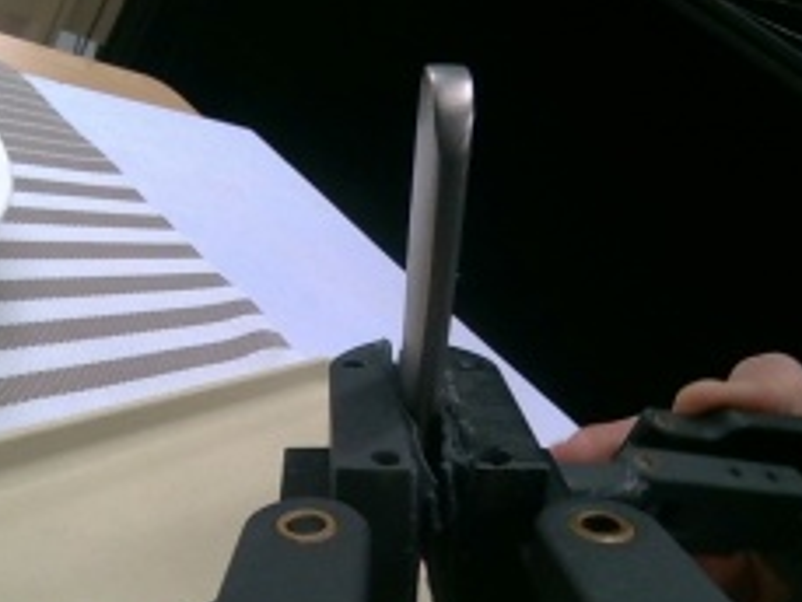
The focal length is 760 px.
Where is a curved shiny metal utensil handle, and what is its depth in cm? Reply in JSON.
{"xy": [446, 110], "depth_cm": 8.1}
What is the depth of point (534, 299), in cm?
121.4
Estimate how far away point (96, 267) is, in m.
0.317
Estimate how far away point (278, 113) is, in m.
1.372
